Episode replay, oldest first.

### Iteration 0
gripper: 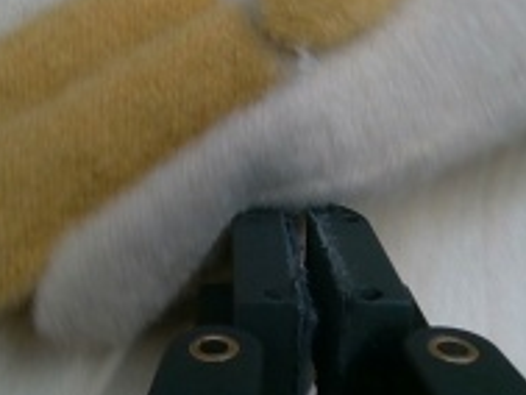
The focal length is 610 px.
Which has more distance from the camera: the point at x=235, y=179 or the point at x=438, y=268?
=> The point at x=438, y=268.

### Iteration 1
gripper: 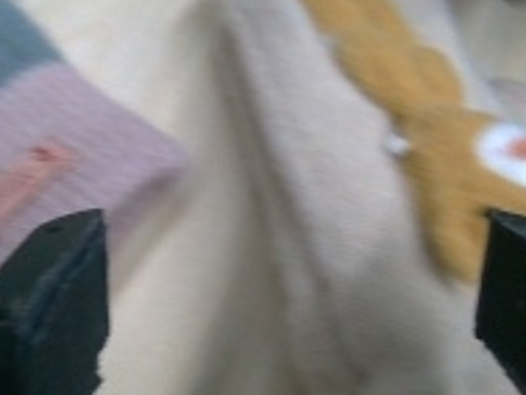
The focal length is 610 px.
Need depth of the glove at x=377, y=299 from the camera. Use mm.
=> ~153 mm.
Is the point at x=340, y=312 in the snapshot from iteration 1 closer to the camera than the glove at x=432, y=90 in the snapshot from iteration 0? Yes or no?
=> No.

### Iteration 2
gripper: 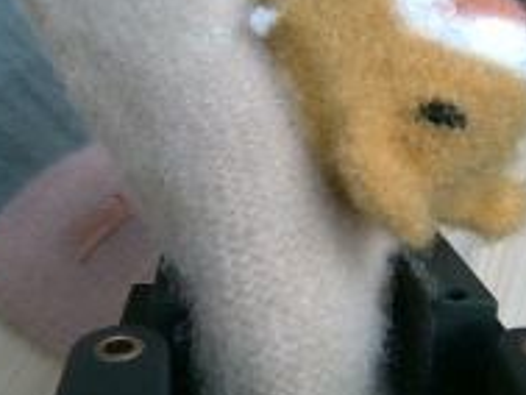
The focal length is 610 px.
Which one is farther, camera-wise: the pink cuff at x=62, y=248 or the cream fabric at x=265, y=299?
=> The pink cuff.
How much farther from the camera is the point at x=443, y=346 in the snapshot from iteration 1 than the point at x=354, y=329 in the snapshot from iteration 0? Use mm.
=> 74 mm.
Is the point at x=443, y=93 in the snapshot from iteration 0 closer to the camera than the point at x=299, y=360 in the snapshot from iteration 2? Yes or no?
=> No.
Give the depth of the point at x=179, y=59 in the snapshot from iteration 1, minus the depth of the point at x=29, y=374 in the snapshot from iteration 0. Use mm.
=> 96 mm.
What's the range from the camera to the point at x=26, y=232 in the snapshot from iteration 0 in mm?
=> ~87 mm.
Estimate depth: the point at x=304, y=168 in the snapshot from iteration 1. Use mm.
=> ~166 mm.
